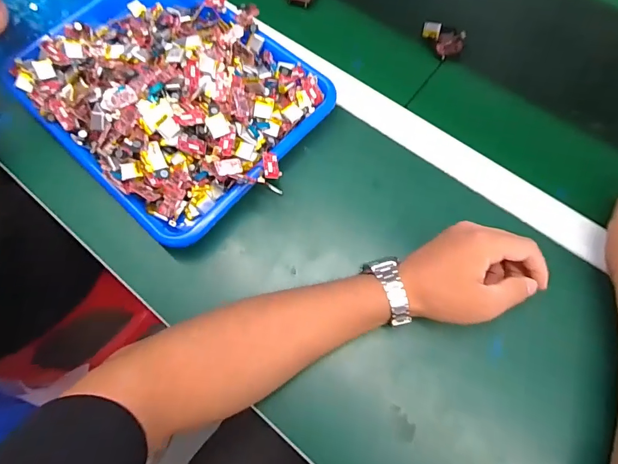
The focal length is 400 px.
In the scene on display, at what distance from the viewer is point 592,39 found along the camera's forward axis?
897 mm

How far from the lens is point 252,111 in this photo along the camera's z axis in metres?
0.41

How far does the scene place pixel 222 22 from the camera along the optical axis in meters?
0.45

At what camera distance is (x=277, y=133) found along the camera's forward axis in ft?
1.38

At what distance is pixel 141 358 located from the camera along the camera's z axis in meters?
0.30

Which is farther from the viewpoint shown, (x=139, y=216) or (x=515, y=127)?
(x=515, y=127)

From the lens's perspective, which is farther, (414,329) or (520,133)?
(520,133)

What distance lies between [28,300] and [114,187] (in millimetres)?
341

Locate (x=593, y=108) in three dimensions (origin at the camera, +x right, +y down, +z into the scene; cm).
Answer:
(68.4, -29.9, 95.2)

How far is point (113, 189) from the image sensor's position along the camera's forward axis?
1.252ft

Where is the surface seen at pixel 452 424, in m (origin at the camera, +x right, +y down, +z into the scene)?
(0.122, 0.163, 0.361)

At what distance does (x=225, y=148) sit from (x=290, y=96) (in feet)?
0.34

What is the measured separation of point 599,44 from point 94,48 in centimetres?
104.3

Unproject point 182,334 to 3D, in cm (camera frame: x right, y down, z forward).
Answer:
(-10.0, 7.9, 32.0)

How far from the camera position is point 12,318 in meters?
0.58

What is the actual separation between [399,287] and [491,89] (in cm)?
34.1

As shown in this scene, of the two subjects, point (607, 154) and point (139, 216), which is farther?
point (607, 154)

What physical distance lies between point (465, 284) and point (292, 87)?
10.51 inches

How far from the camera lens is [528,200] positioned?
1.370ft

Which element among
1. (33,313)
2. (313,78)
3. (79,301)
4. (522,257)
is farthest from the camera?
(79,301)

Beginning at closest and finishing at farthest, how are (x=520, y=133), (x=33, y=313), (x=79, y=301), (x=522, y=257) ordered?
(x=522, y=257), (x=520, y=133), (x=33, y=313), (x=79, y=301)

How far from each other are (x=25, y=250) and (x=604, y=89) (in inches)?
47.60

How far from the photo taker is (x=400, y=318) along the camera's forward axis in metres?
0.34
